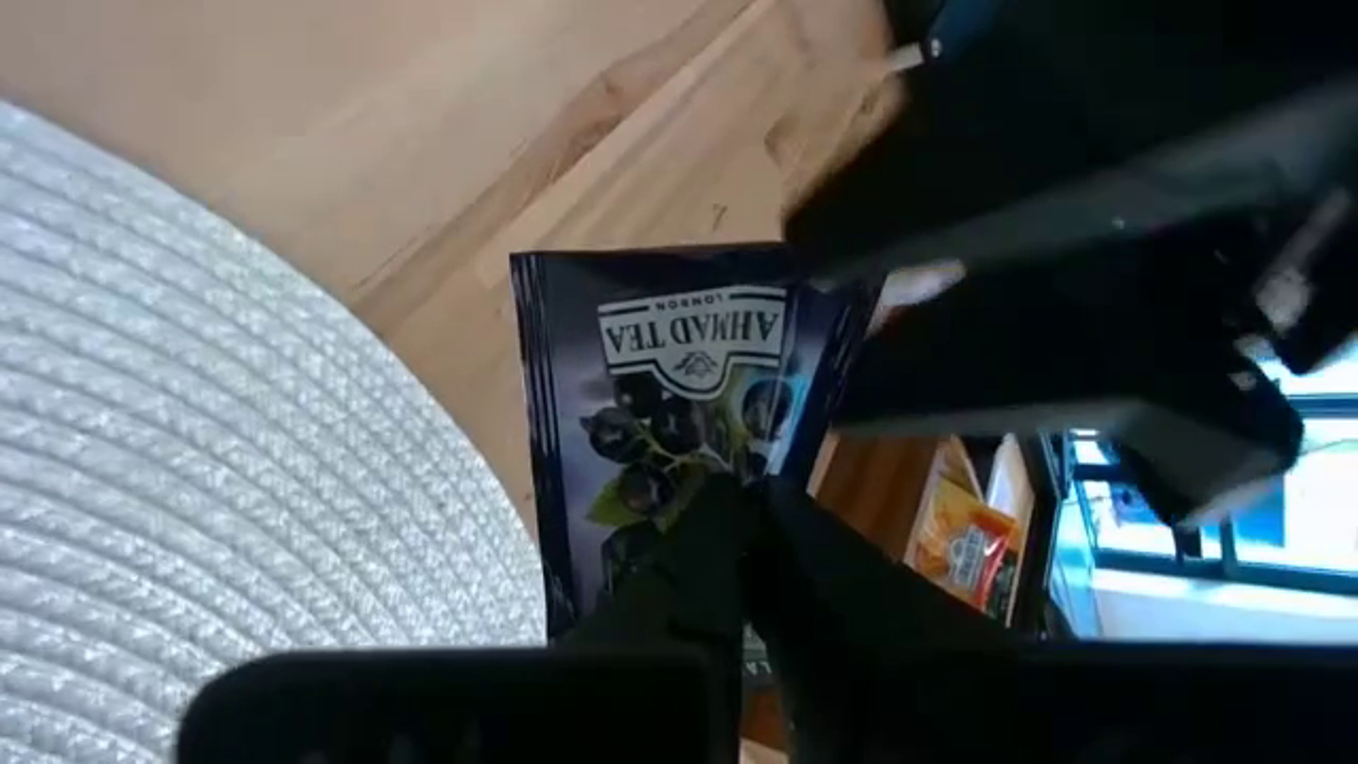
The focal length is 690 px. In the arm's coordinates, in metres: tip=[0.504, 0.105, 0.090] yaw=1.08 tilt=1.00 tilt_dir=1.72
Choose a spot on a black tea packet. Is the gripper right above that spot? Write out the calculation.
Black tea packet: pixel (660, 383)
Spot straight below the gripper: (440, 502)
Offset right in the image ≈ -0.012 m (as if seen from straight overhead; perspective puts the point's pixel right of the landing spot)
Offset up in the image ≈ 0.018 m
Image right, in the arm's axes = (cos(yaw), sin(yaw)) = (cos(1.08), sin(1.08)) = (0.471, 0.882)
Image up, in the arm's axes = (-sin(yaw), cos(yaw)) = (-0.882, 0.471)
Move = offset right · image right + offset up · image up = -0.012 · (0.471, 0.882) + 0.018 · (-0.882, 0.471) = (-0.022, -0.002) m
Goal = tip + move = (0.504, 0.105) + (-0.022, -0.002) = (0.482, 0.103) m
Length of the move = √((-0.022)² + (-0.002)²) = 0.022 m
Lined up (within 0.02 m)? 0.022 ≥ 0.02, so no
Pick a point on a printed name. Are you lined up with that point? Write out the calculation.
Printed name: pixel (692, 330)
Spot straight below the gripper: (440, 502)
Offset right in the image ≈ -0.011 m (as if seen from straight overhead; perspective puts the point's pixel right of the landing spot)
Offset up in the image ≈ 0.027 m
Image right, in the arm's axes = (cos(yaw), sin(yaw)) = (cos(1.08), sin(1.08)) = (0.471, 0.882)
Image up, in the arm's axes = (-sin(yaw), cos(yaw)) = (-0.882, 0.471)
Move = offset right · image right + offset up · image up = -0.011 · (0.471, 0.882) + 0.027 · (-0.882, 0.471) = (-0.029, 0.003) m
Goal = tip + move = (0.504, 0.105) + (-0.029, 0.003) = (0.475, 0.108) m
Length of the move = √((-0.029)² + 0.003²) = 0.029 m
Lined up (within 0.02 m)? 0.029 ≥ 0.02, so no
